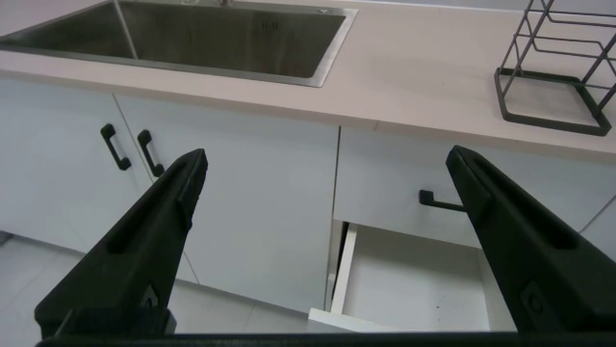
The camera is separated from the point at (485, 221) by 0.106 m.
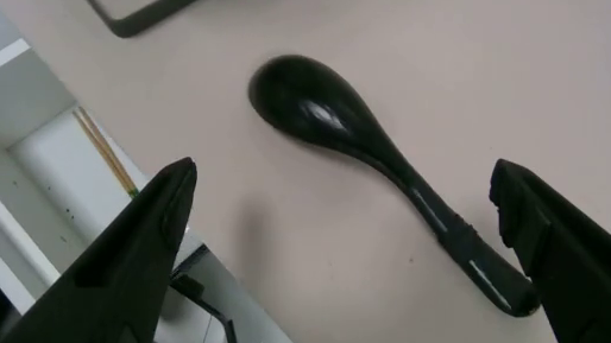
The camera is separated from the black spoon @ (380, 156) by 0.169 m.
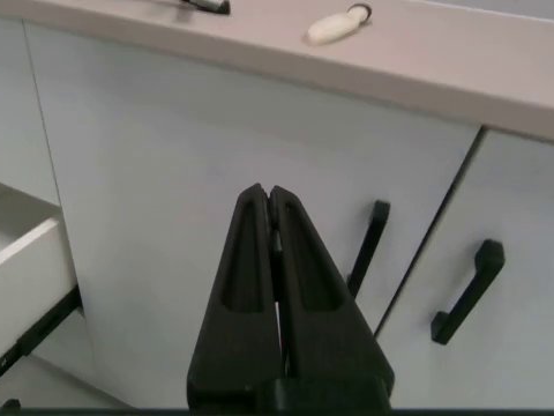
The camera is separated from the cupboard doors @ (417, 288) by 0.363 m.
